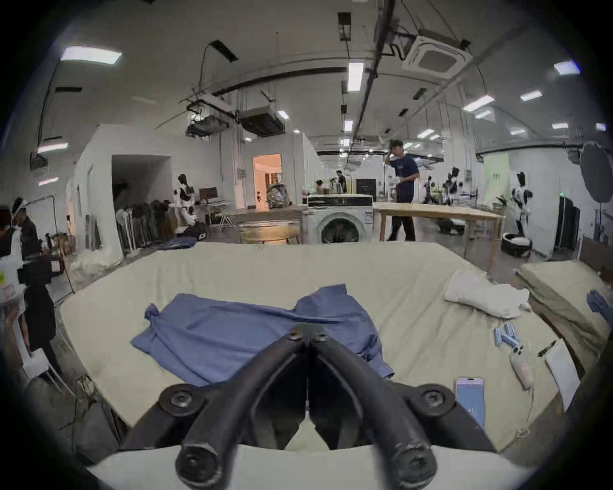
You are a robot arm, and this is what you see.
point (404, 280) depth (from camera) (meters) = 0.6
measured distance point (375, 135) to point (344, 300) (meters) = 8.9
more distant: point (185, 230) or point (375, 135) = point (375, 135)
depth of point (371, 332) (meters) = 0.4
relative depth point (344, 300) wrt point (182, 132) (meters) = -4.0
